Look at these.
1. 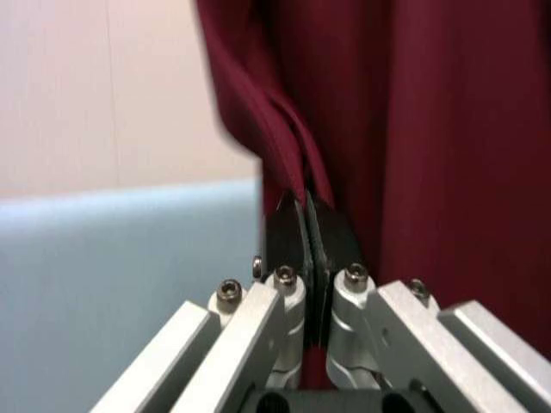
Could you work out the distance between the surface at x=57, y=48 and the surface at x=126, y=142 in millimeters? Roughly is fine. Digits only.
164
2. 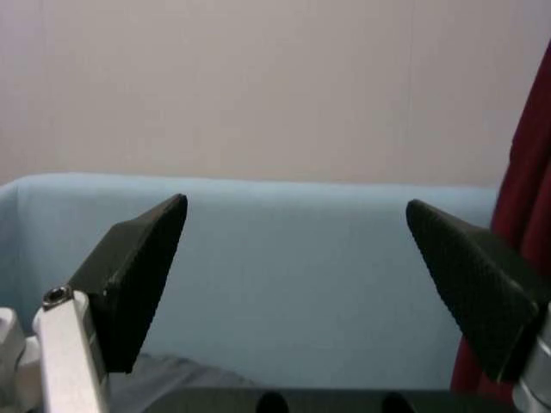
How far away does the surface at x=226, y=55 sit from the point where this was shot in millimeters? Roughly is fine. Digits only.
528
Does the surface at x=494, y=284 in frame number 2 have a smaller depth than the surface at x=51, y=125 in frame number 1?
yep
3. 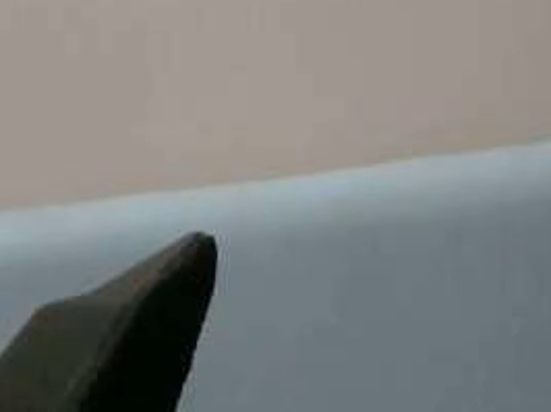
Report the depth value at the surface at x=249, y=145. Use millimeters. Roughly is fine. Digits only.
863
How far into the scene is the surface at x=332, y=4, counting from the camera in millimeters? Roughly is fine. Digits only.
806
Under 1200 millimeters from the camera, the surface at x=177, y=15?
yep
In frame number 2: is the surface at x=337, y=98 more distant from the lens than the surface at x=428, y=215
yep
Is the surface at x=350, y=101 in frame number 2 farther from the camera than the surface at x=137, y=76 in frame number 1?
nope
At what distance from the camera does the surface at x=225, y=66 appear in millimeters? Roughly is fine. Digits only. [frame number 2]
529
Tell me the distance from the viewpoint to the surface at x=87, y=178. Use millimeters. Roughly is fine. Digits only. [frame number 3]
947
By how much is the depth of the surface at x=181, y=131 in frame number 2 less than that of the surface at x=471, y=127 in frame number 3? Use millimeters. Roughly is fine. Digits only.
201
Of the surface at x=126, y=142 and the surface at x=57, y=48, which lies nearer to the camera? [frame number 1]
surface at x=57, y=48
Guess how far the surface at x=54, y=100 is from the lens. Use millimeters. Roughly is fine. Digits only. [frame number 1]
504
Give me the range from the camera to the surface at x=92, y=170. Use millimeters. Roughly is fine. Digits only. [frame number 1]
550
